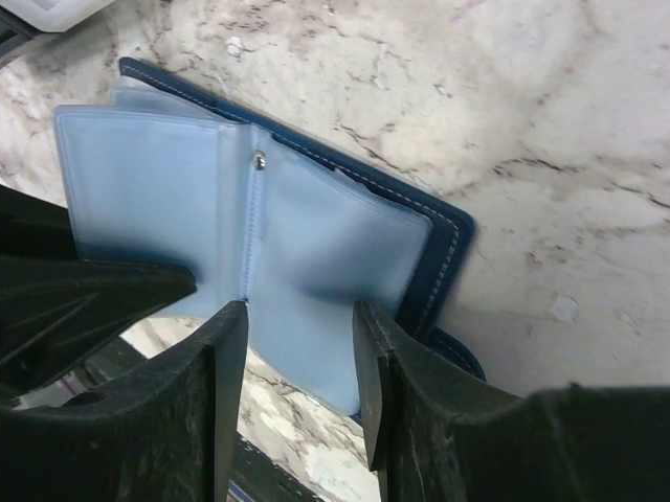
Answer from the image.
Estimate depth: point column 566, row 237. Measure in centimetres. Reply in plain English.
It's 11.0 centimeters away.

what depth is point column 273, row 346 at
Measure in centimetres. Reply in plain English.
Looks like 19.1 centimeters.

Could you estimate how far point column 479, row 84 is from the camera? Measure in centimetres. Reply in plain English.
I'd say 10.9 centimeters.

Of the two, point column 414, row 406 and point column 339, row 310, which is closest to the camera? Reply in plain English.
That's point column 414, row 406.

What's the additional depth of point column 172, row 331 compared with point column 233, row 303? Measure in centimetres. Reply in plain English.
Roughly 13.2 centimeters farther from the camera.

